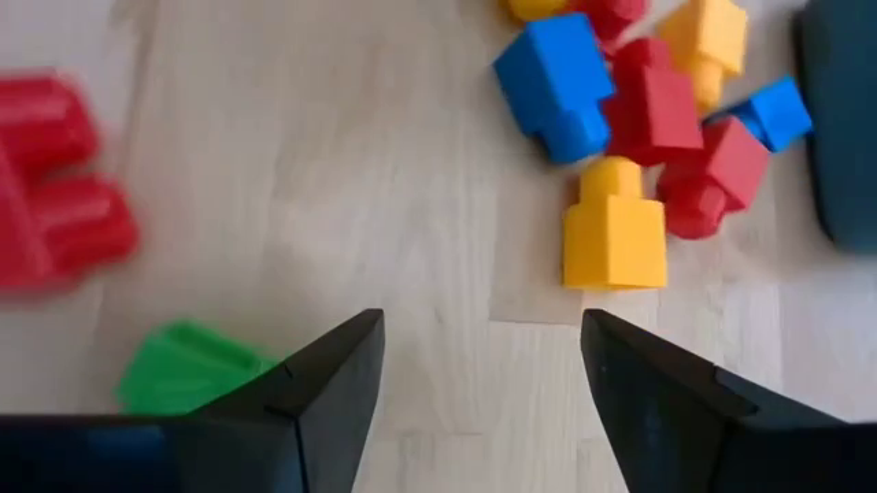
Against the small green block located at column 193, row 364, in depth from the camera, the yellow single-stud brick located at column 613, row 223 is farther.
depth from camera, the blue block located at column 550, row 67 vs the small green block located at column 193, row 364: farther
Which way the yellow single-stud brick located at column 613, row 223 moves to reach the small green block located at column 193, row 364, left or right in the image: left.
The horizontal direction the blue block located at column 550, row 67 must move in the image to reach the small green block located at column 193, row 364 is left.
